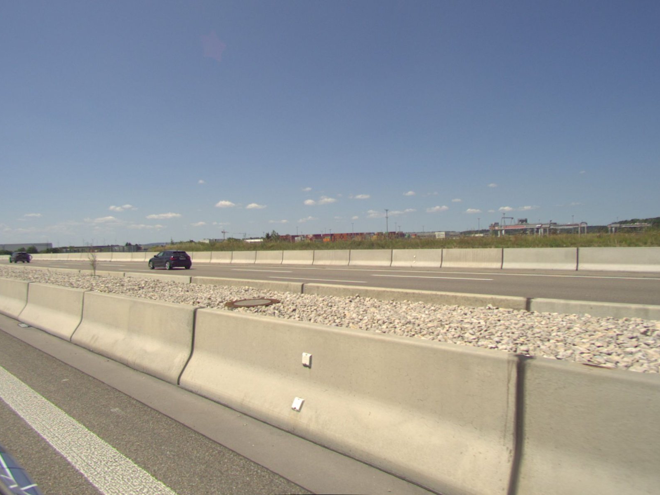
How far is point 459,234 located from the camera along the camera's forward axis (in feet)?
93.2

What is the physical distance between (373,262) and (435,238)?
5.07m

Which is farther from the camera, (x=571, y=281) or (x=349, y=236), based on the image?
(x=349, y=236)

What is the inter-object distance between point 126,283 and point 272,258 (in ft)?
83.6

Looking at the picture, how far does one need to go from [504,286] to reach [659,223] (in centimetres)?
1354

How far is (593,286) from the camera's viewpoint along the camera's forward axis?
13.7 meters

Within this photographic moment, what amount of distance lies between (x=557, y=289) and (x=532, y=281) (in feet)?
10.9

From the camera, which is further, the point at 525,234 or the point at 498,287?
the point at 525,234

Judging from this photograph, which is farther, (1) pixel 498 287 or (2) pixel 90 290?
(1) pixel 498 287

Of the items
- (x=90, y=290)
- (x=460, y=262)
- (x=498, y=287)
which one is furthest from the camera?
(x=460, y=262)

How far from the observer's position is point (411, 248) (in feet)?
96.8

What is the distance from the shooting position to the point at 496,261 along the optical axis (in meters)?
22.7

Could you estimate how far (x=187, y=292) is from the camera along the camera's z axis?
7.53 meters

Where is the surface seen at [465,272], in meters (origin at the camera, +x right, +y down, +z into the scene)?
(7.40, 1.30, 22.69)

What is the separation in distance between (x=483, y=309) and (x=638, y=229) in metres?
22.7

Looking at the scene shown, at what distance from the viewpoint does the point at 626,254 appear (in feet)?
62.3

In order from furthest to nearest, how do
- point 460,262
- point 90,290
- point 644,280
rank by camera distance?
point 460,262 > point 644,280 > point 90,290

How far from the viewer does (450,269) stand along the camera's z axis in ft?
78.2

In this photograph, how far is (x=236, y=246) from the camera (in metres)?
44.1

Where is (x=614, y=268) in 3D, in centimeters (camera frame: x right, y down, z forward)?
(1306, 95, 1918)

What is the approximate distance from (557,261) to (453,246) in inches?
304

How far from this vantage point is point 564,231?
2448cm

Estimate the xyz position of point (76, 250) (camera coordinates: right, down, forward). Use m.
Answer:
(-43.18, 0.49, 69.34)
